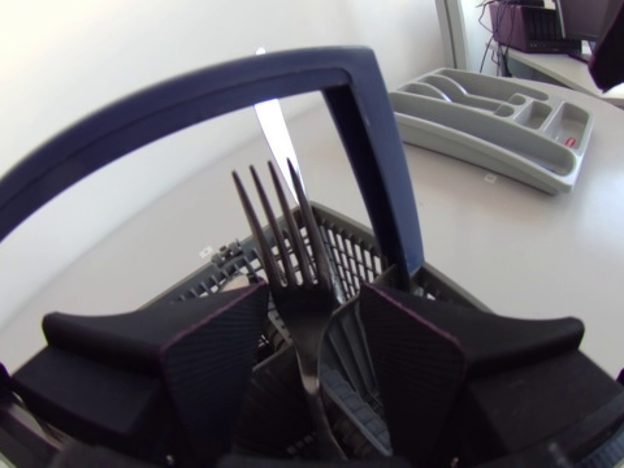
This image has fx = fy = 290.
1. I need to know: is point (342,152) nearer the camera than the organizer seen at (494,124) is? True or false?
false
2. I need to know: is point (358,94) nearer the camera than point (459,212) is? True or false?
true
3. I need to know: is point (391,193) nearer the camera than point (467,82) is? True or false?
true
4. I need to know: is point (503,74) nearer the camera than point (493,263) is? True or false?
false
